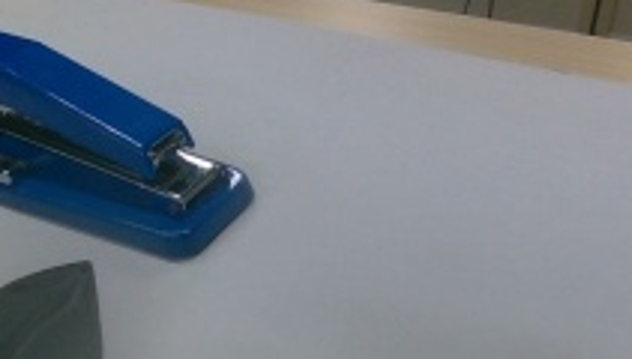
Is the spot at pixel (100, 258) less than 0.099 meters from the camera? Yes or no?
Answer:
no
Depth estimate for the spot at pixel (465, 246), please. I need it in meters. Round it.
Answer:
0.23 meters
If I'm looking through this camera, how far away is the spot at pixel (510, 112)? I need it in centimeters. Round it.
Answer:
31 centimeters
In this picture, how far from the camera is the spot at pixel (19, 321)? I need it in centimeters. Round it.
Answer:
7 centimeters
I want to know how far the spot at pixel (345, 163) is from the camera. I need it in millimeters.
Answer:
281 millimeters
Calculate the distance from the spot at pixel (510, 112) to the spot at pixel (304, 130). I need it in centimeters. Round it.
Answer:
10 centimeters
